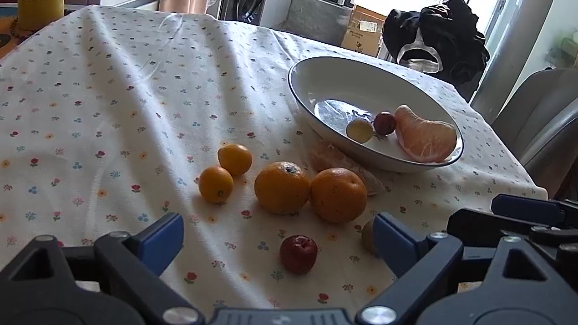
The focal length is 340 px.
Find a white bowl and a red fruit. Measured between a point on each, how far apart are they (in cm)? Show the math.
White bowl: at (320, 79), depth ≈ 39.6 cm
Red fruit: at (298, 254), depth ≈ 20.0 cm
Difference across the image ≈ 14.5 cm
Depth difference = 39.6 - 20.0 = 19.6 cm
Distance = sqrt(difference across the image^2 + depth difference^2) = sqrt(14.5^2 + 19.6^2) = 24.4 cm
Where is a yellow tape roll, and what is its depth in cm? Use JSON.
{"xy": [41, 8], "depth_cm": 37.8}
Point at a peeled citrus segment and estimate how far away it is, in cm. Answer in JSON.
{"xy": [425, 136], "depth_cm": 31.8}
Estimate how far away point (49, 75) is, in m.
0.301
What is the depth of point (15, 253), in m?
0.153
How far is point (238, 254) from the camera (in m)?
0.207
